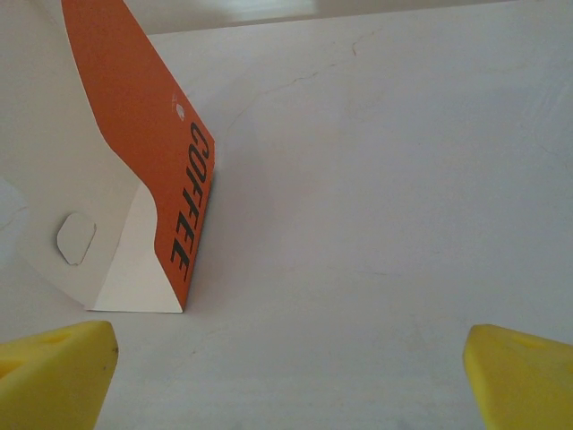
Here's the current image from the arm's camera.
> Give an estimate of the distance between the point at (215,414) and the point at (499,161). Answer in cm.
approx 21.1 cm
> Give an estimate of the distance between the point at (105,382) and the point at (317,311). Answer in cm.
approx 10.0 cm
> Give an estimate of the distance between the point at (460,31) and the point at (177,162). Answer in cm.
approx 29.7 cm
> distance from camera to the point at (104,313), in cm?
Roughly 18.2 cm from the viewpoint.
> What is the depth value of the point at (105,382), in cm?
Around 9.1 cm.
